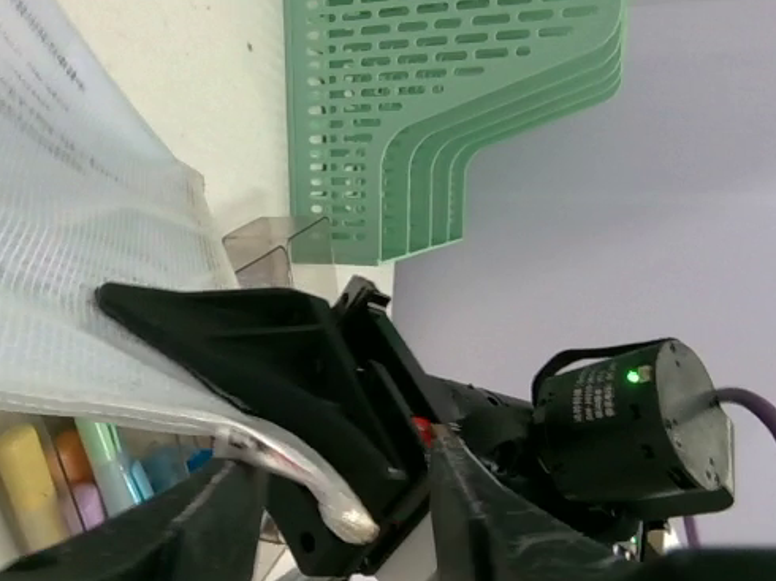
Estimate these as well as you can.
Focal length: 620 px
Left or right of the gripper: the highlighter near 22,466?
left

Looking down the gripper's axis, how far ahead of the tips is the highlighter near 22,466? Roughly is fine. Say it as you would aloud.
eight centimetres

